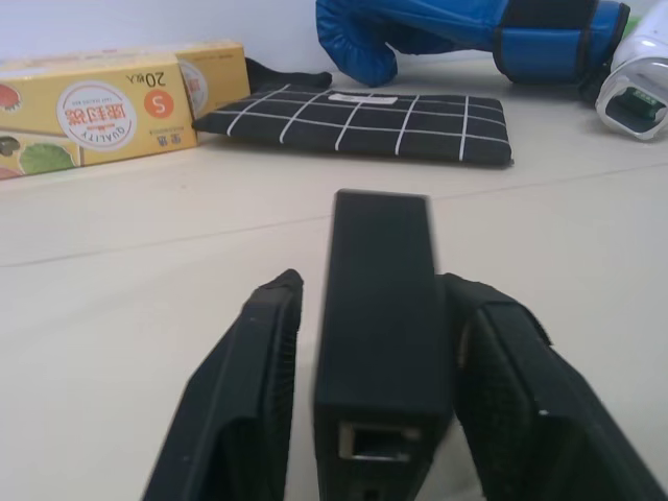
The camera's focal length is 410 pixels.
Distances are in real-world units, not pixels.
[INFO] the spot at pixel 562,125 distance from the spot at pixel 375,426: 33.8 centimetres
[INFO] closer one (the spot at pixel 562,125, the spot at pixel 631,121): the spot at pixel 631,121
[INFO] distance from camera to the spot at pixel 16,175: 28.3 centimetres
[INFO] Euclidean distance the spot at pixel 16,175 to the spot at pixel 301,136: 20.0 centimetres
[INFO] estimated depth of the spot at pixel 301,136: 28.0 centimetres
